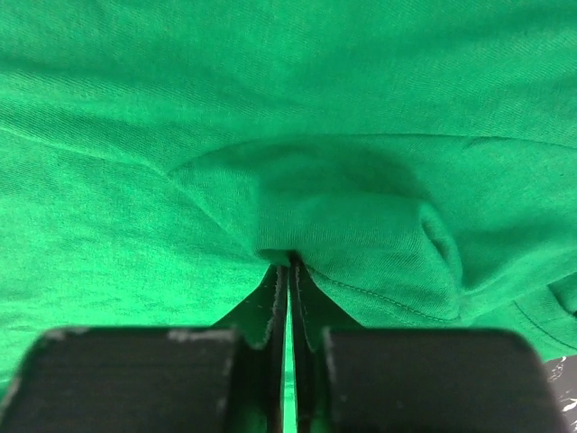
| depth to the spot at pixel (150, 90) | 94 millimetres |
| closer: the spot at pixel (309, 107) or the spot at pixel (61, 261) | the spot at pixel (309, 107) |
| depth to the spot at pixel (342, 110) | 105 millimetres |
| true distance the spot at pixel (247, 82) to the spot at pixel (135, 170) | 49 millimetres |
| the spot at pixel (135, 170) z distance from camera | 117 millimetres |
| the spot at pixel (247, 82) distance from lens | 99 millimetres |
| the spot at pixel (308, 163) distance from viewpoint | 117 millimetres |
